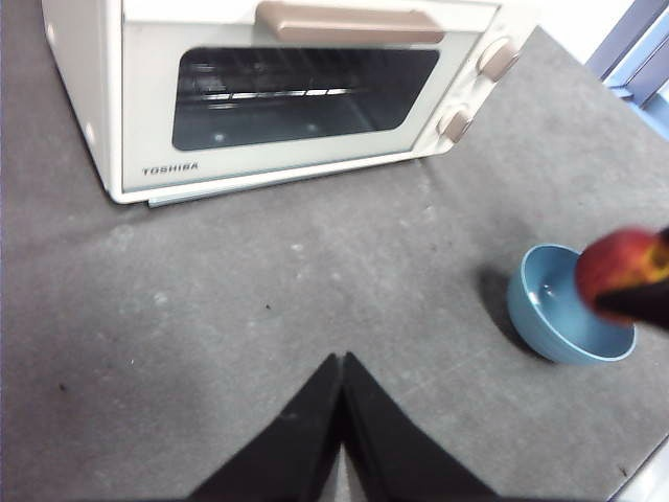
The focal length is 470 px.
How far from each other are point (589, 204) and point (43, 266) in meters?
0.628

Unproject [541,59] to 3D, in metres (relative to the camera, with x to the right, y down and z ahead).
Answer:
(0.373, -0.361, 0.894)

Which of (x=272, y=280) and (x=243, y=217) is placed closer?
(x=272, y=280)

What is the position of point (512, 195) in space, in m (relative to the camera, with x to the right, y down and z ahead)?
(0.212, -0.071, 0.594)

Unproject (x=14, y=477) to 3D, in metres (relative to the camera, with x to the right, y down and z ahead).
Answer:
(-0.181, 0.124, 0.260)

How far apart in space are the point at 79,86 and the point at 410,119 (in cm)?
28.3

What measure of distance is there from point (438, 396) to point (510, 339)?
0.110 meters

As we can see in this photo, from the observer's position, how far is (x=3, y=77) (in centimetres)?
42.2

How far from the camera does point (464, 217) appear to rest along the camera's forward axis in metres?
0.535

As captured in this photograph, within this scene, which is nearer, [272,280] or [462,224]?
[272,280]

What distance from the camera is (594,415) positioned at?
1.415 feet

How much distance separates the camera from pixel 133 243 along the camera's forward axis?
369 mm

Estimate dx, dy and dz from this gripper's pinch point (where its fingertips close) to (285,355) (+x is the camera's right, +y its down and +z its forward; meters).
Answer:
(-0.044, 0.049, 0.236)

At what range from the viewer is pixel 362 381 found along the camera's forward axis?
0.102 meters

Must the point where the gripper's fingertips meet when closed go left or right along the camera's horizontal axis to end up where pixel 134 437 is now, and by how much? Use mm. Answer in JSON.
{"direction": "left", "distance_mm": 128}

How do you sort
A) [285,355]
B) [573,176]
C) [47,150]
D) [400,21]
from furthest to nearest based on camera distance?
[573,176] > [47,150] > [285,355] > [400,21]

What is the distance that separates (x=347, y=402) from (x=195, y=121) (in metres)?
0.283

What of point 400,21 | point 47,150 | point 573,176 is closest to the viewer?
point 400,21

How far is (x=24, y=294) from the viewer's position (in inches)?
12.58

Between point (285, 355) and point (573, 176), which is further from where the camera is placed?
point (573, 176)

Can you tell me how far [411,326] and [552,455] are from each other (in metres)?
0.153

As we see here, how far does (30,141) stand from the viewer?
392 mm

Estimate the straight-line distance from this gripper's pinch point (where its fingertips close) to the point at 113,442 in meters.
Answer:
0.231

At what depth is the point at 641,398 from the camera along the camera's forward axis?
46.5cm

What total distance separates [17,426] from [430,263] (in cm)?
35.1

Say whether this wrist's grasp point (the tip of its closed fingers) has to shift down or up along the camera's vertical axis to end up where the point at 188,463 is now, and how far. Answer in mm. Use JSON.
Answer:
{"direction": "down", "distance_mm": 101}

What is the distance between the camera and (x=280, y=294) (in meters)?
0.389
